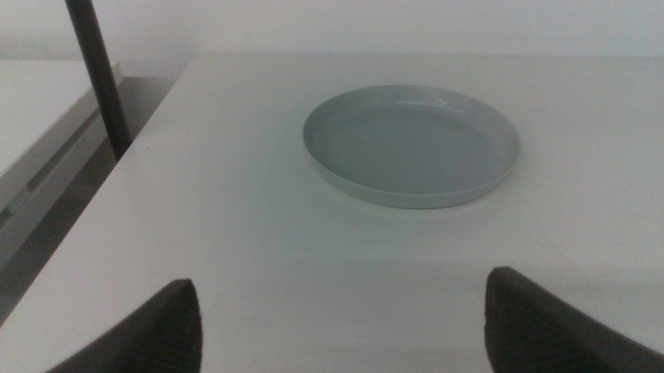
Input: Does the dark pole lie left or right of the jaws?
Output: left
Input: At what distance from the camera does the dark pole appear?
Output: 39.1cm
Input: Vertical offset of the dark pole w.r.t. gripper axis, gripper frame.
Output: 2.6cm up
